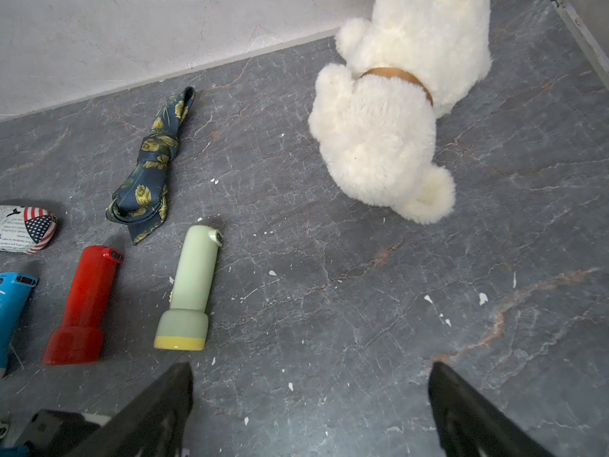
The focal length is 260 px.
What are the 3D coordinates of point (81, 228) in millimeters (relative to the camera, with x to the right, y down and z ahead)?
(-311, 0, 369)

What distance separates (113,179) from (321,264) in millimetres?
337

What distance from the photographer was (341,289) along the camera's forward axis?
0.261 m

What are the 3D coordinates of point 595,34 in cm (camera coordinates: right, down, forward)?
(35.8, -22.2, 30.2)

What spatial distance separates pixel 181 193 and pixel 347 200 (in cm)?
22.2

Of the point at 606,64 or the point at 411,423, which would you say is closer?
the point at 411,423

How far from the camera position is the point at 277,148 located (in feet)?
1.117

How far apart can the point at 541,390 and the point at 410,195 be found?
0.180 meters

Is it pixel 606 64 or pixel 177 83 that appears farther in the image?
pixel 177 83

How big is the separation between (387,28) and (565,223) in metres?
0.237

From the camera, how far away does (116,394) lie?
10.90 inches

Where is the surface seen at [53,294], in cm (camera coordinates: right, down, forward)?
(-32.2, 7.9, 34.1)

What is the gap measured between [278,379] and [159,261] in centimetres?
19.6

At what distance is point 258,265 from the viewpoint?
0.290m

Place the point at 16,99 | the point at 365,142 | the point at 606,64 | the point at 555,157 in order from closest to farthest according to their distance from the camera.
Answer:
the point at 365,142
the point at 555,157
the point at 606,64
the point at 16,99

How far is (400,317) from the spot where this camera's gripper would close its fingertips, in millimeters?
171

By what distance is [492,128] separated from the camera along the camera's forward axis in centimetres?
28.2

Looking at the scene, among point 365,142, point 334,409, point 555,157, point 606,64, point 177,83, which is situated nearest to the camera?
point 365,142

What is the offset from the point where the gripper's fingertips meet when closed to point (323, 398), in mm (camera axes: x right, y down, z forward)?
(13, 93, 137)

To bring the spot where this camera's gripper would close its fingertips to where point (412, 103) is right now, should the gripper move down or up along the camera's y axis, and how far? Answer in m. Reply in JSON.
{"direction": "up", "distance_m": 0.148}

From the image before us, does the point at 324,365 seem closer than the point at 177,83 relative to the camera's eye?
Yes

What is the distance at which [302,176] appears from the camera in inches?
12.48

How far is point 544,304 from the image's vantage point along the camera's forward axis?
21.7 cm

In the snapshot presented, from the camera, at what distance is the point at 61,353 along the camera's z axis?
10.45 inches

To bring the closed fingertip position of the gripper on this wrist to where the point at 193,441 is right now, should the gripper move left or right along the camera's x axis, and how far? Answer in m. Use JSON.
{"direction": "left", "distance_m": 0.039}

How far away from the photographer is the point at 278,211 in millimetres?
308

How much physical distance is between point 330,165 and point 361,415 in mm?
208
